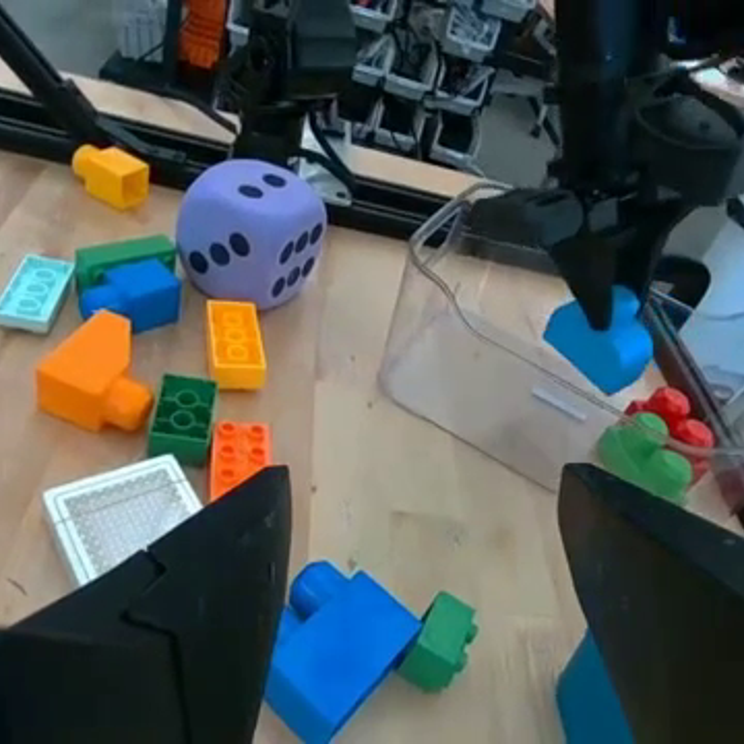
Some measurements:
### If my eyes are on the orange brick at (91, 395) and I'm where the camera is, should I glance right or left to spot the purple die at (253, 220)?
right

### If the blue brick at (348, 629) were moved slightly leftward in the frame, would it get farther from the orange brick at (91, 395) in the image?
no

